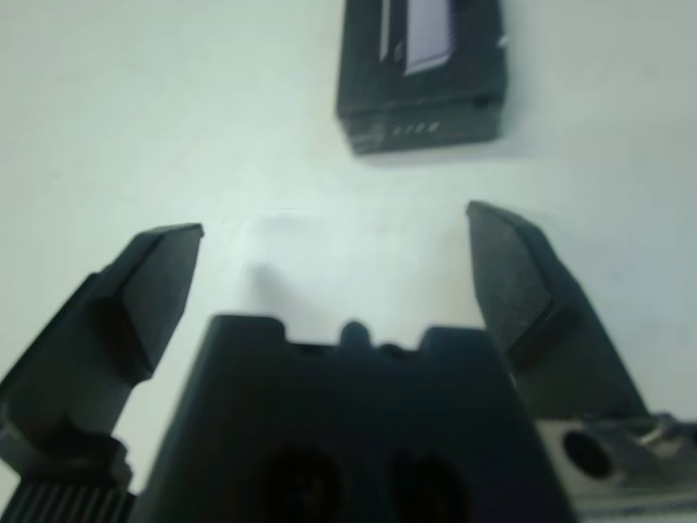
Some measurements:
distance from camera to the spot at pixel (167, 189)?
Roughly 149 mm from the viewpoint.
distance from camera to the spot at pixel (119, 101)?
Roughly 170 mm from the viewpoint.
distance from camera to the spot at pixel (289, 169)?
Roughly 136 mm from the viewpoint.
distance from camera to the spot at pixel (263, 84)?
Roughly 149 mm from the viewpoint.
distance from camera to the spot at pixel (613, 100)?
Roughly 108 mm from the viewpoint.
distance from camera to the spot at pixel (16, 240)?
Roughly 166 mm from the viewpoint.
